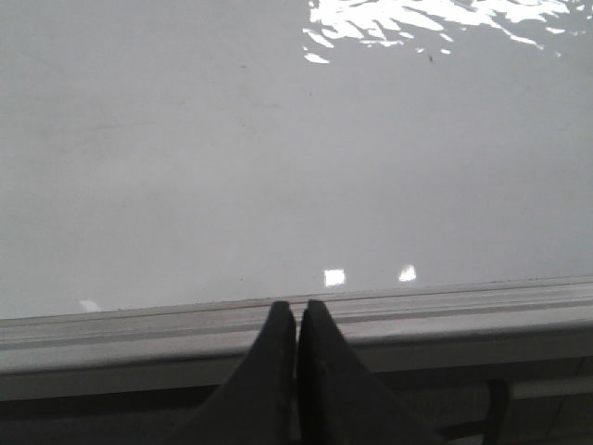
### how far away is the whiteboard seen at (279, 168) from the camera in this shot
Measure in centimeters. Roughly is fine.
I'd estimate 23 cm.

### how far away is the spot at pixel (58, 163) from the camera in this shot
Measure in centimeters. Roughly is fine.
I'd estimate 22 cm.

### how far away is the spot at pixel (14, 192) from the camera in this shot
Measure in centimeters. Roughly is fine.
I'd estimate 21 cm.

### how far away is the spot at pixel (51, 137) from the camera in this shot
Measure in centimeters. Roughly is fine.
I'd estimate 22 cm.

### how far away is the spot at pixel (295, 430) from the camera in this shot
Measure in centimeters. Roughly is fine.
I'd estimate 10 cm.

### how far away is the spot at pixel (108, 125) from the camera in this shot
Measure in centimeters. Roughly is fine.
I'd estimate 22 cm.

